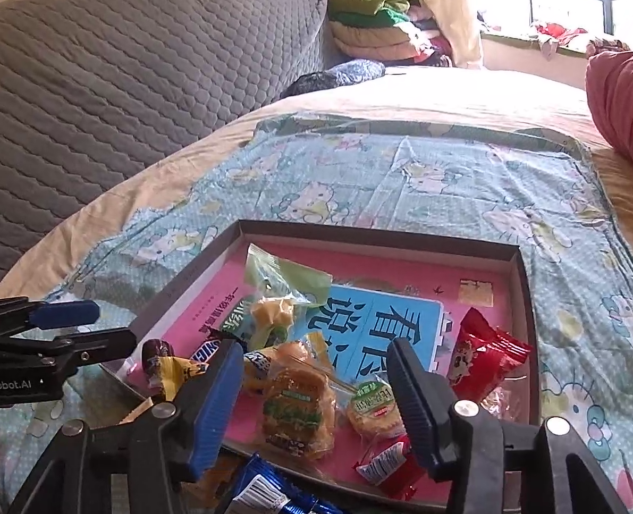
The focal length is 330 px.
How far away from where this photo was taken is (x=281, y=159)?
571 millimetres

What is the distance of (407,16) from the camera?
1527 millimetres

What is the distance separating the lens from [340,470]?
159 mm

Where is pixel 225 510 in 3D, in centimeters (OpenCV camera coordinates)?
(-4.4, 12.2, 11.9)

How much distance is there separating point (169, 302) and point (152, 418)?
0.769 feet

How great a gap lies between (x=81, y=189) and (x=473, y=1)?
2.649 metres

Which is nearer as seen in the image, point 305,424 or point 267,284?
point 305,424

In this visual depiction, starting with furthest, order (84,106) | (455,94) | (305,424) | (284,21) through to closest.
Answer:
(284,21) > (455,94) > (84,106) > (305,424)

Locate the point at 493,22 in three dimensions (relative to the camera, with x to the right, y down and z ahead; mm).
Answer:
(1669, -2232, 2150)

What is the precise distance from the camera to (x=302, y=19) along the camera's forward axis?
1218 millimetres

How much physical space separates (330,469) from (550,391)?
0.519 ft

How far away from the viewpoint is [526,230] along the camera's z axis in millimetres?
321

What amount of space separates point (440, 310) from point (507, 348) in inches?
4.66

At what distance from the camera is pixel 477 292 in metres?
0.258

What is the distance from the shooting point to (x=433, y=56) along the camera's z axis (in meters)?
1.492

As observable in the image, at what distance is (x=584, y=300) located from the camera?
225 millimetres

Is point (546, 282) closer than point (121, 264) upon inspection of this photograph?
Yes
